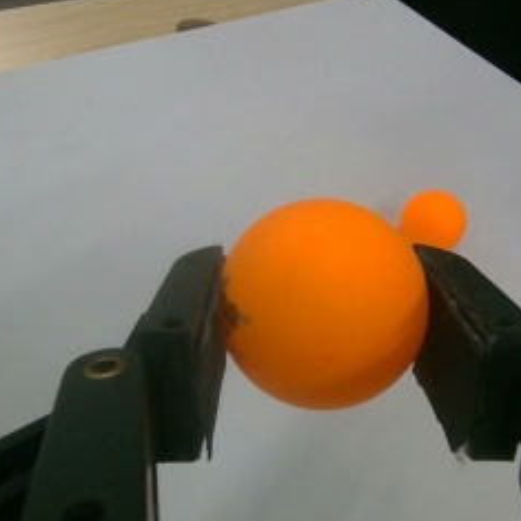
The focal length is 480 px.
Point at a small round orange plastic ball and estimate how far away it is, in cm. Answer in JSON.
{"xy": [435, 211], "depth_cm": 28.7}
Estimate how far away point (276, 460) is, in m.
0.212
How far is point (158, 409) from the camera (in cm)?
7.1
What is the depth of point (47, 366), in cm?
21.0
